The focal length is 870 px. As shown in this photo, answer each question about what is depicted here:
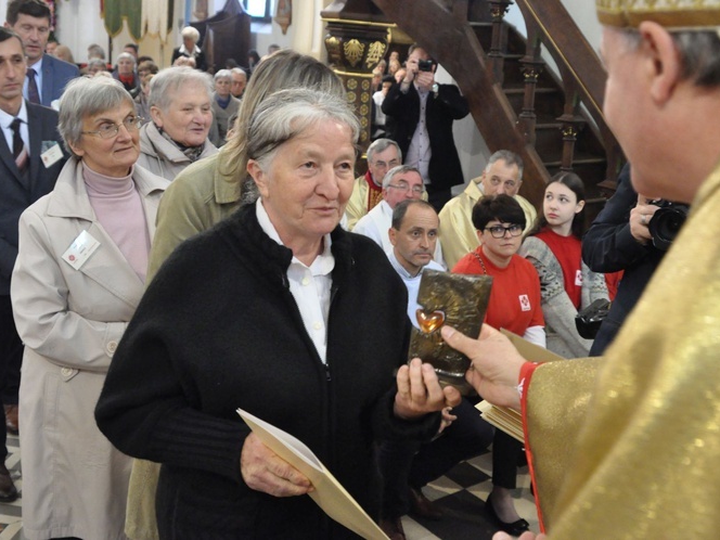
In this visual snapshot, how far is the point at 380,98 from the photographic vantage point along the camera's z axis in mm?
10047

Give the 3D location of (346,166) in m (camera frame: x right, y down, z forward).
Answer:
(-0.03, -0.25, 2.10)

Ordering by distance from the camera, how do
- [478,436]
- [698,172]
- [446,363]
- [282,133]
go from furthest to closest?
[478,436] > [282,133] > [446,363] > [698,172]

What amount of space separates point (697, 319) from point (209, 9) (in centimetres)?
2100

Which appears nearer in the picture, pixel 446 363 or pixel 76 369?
pixel 446 363

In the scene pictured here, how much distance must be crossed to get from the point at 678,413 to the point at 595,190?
6581mm

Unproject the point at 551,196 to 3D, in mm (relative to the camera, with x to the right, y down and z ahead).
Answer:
(992, -379, 4501)

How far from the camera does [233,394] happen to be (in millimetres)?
1909

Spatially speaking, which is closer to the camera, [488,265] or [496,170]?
[488,265]

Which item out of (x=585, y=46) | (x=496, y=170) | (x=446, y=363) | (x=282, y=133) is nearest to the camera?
(x=446, y=363)

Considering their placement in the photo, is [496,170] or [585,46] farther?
[585,46]

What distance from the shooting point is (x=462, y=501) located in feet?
13.9

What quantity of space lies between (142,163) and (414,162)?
3.47 metres

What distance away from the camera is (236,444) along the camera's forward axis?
6.09ft

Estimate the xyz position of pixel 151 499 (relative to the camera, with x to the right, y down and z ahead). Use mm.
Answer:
(-599, 658, 2491)

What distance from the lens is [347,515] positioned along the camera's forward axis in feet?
5.42

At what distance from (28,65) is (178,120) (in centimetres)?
156

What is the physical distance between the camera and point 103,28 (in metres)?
20.5

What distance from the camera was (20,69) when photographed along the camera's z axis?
406cm

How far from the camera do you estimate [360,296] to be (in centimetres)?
207

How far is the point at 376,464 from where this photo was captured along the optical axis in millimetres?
2145

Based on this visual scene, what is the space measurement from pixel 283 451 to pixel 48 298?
156cm

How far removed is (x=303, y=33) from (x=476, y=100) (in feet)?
34.4
